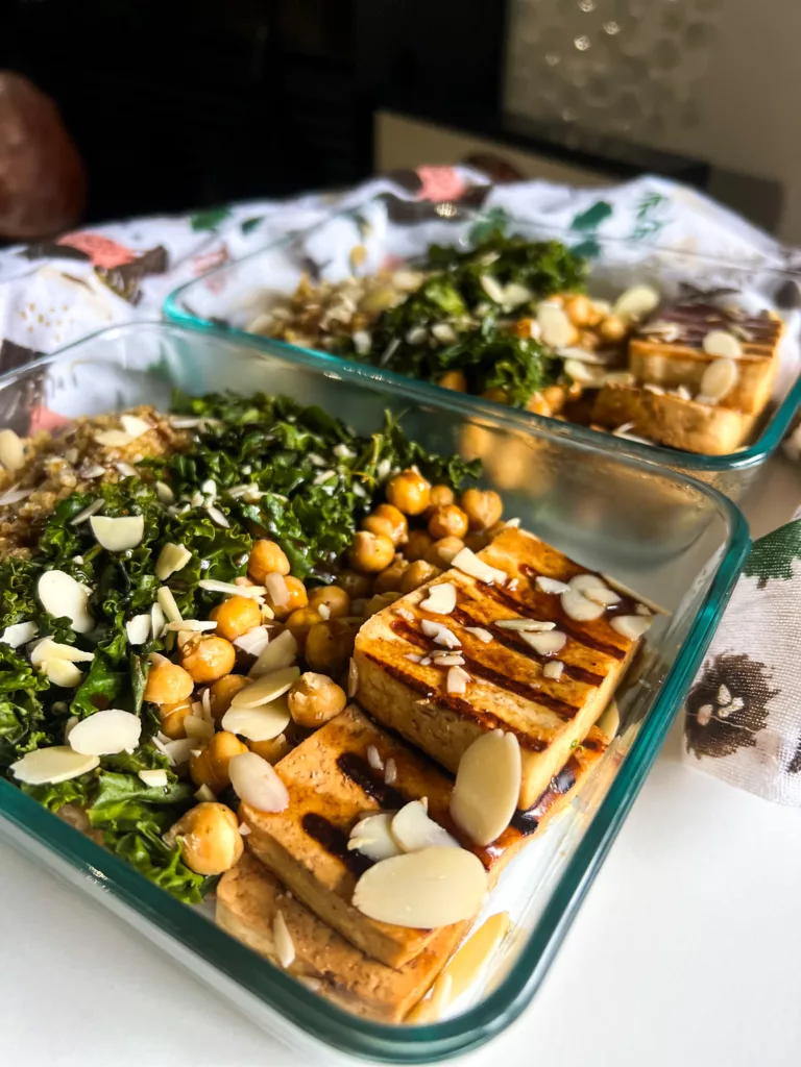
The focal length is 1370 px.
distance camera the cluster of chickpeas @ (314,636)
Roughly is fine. 9 inches.
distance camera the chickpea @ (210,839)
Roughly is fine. 8 inches.
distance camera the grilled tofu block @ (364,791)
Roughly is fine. 8 inches.
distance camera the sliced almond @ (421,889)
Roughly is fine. 8 inches.
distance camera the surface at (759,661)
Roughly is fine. 10 inches.
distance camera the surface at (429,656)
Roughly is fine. 9 inches.
